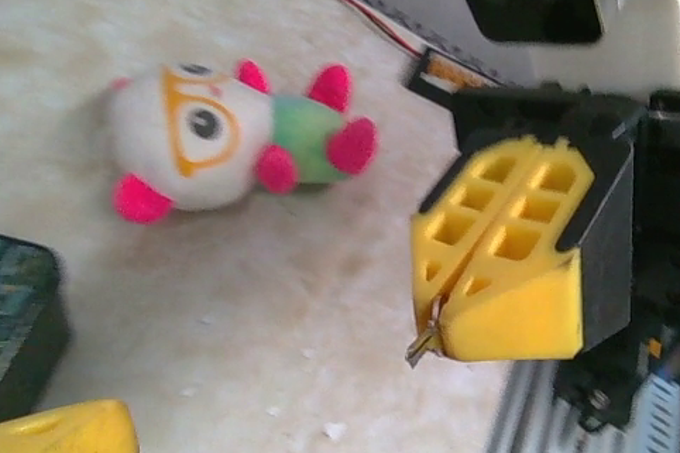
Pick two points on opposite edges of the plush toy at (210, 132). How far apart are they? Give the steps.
Actual size: about 18.7 cm
Edges: (115, 153), (349, 102)
Apparent size = sqrt((349 - 115)^2 + (153 - 102)^2) = 239 px
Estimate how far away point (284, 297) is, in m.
0.413
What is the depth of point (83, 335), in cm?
34.9
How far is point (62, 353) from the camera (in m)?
0.330
